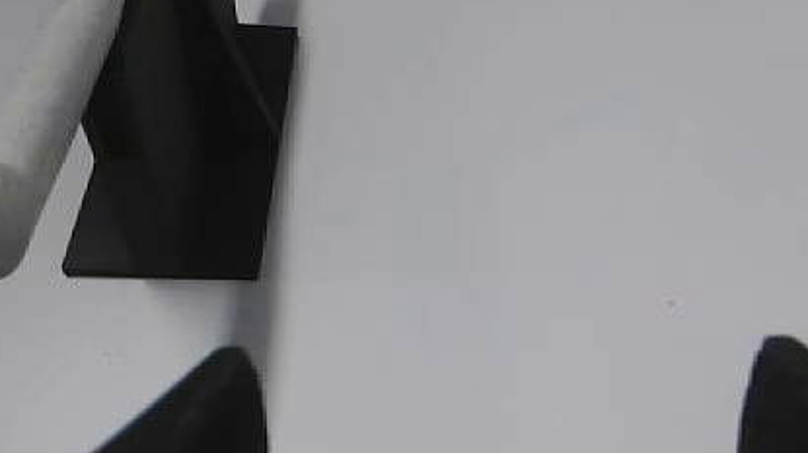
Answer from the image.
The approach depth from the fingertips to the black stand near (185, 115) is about 0.28 m.
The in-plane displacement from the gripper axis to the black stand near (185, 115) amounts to 0.13 m to the left and 0.05 m down.
